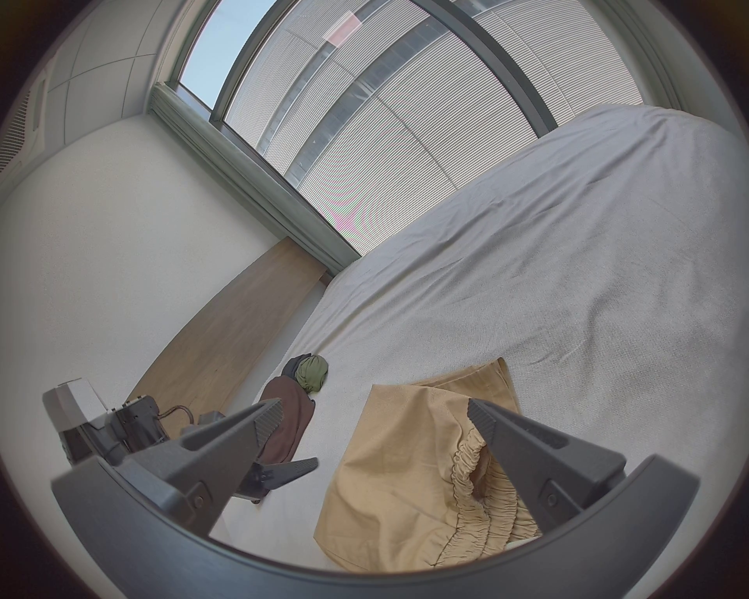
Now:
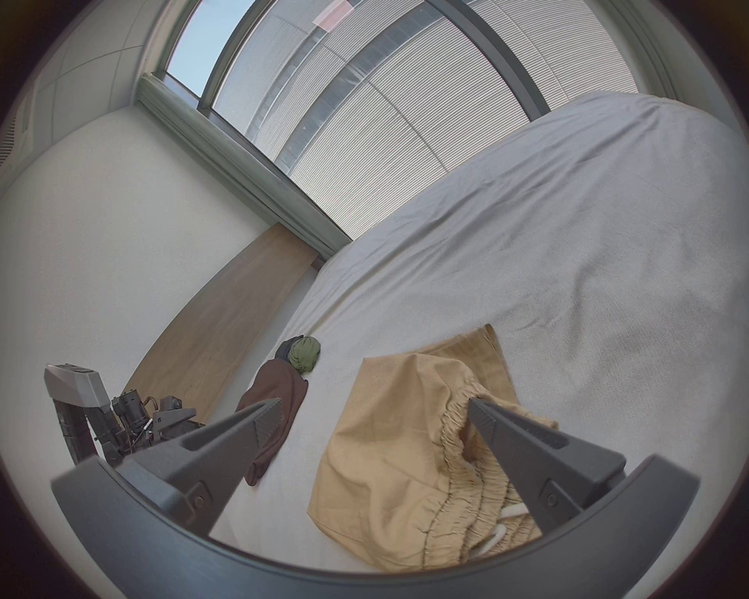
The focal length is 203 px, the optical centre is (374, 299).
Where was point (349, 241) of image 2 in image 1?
[357, 257]
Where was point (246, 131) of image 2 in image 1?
[257, 145]
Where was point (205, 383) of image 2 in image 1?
[211, 396]
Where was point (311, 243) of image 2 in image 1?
[320, 258]
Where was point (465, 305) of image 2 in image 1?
[476, 335]
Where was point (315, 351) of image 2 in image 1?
[323, 371]
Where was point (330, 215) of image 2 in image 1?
[339, 230]
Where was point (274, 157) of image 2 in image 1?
[284, 171]
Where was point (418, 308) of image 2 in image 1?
[428, 334]
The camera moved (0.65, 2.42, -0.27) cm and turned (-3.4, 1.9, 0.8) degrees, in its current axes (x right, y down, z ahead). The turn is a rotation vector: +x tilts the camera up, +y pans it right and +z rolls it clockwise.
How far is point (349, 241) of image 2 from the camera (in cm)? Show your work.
Same point in image 1: (357, 257)
Lens distortion: small
Corrected for the turn = (357, 257) rotated by (3.4, -1.9, -0.8) degrees = (349, 244)
Shift in y = 244 - 241 = 3 px, too small to triangulate
Estimated depth ≈ 137.1 cm
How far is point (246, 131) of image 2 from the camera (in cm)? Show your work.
Same point in image 1: (257, 145)
Lens distortion: too large to triangulate
Estimated depth ≈ 101.9 cm
